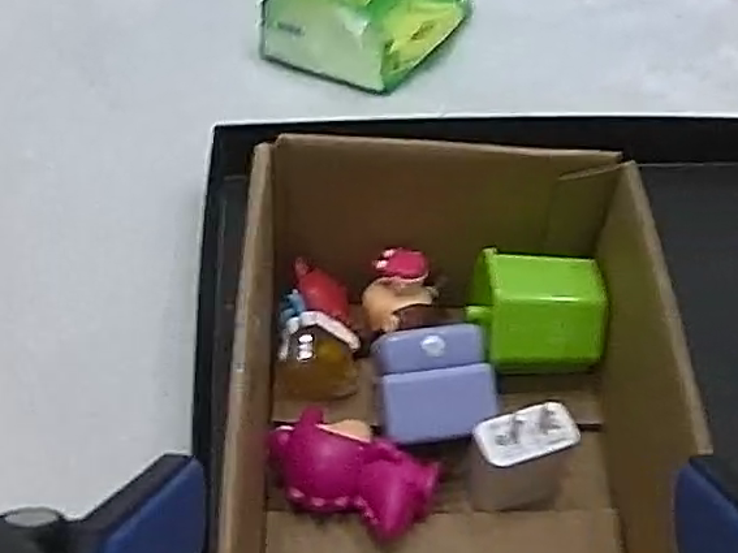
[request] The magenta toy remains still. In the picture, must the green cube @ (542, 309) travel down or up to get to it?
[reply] Down
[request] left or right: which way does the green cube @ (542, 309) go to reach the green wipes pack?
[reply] Left
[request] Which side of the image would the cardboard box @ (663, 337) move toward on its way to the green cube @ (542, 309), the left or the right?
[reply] Left
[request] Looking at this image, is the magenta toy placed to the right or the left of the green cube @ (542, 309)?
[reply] Left
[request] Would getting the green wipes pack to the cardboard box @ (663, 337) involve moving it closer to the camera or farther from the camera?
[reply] Closer
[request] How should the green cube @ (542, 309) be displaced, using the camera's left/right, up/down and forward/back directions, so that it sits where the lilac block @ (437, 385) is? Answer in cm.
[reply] 4.2 centimetres to the left / 2.7 centimetres down / 2.5 centimetres back
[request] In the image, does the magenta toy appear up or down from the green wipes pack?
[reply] Down
